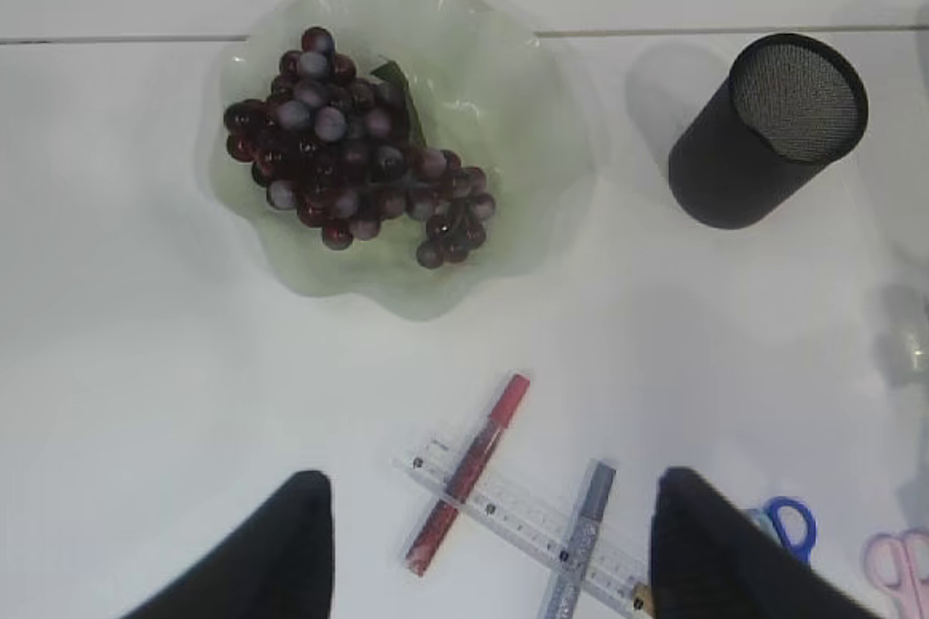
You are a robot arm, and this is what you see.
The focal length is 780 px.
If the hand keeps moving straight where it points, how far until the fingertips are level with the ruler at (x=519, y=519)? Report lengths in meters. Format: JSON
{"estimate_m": 0.291}
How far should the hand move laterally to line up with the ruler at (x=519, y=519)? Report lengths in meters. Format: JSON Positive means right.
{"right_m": 0.019}
